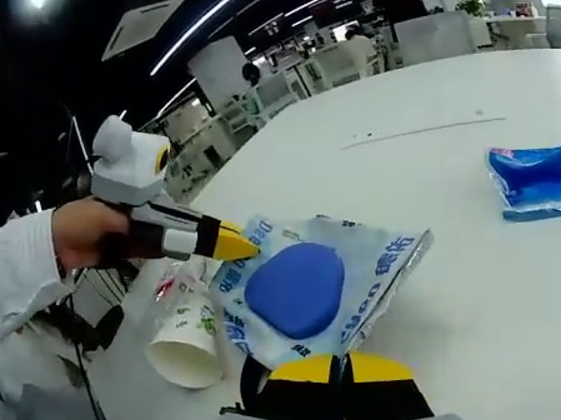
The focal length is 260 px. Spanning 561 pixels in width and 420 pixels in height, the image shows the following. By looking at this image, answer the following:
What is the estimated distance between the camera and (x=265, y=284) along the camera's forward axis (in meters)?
0.200

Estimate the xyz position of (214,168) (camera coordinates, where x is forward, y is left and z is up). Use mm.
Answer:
(4553, 1188, 746)

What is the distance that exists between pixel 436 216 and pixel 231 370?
9.61 inches

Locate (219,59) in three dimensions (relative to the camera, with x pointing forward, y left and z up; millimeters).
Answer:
(4802, 1420, 3140)

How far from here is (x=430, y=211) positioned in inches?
8.85

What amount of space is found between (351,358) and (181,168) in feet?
16.169

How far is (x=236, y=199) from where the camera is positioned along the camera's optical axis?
1.741 ft

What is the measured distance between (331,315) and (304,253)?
0.218ft

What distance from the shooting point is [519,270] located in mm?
128

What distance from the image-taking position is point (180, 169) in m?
4.569

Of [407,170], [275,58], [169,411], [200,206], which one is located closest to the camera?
[169,411]

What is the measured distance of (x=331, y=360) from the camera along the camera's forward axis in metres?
0.092

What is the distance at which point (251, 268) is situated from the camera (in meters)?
0.250

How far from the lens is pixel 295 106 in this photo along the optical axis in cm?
102.4

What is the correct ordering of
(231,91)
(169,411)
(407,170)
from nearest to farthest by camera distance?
(169,411) < (407,170) < (231,91)

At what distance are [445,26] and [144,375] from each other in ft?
5.744

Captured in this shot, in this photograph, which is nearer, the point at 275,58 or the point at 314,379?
the point at 314,379

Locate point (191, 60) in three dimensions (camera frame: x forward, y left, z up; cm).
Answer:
(476.3, 202.9, 316.3)

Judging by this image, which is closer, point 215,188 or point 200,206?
point 200,206

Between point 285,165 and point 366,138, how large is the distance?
17.2 cm

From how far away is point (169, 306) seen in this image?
25.8 cm

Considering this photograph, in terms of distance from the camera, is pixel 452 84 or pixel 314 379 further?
pixel 452 84

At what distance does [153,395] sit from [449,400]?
0.317m
